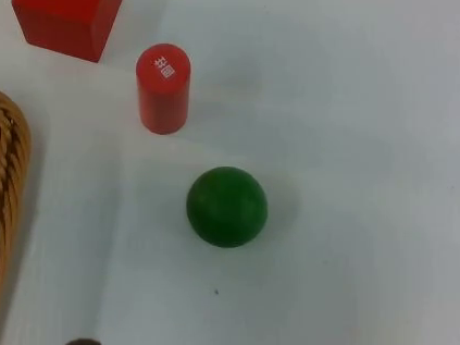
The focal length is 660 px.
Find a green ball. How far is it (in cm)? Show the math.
Position in the image: (226, 199)
Edges: (209, 170), (245, 243)
Size in the image = sqrt((245 - 209)^2 + (243 - 170)^2) = 81 px
Physical size: about 4.3 cm
Distance = focal length * physical size / size in the image = 660 * 4.3 / 81 = 35.0 cm
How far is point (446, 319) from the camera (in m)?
0.36
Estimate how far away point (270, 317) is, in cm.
36.4
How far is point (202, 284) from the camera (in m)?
0.37
